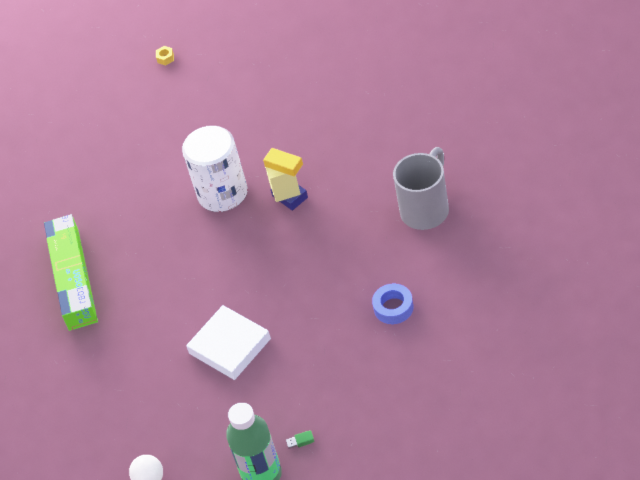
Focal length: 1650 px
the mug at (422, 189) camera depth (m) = 2.2
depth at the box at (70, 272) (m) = 2.3
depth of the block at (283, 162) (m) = 2.3
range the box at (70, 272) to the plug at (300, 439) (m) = 0.4
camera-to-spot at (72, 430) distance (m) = 2.2
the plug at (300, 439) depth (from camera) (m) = 2.1
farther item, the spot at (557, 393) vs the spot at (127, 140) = spot at (127, 140)
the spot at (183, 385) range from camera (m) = 2.2
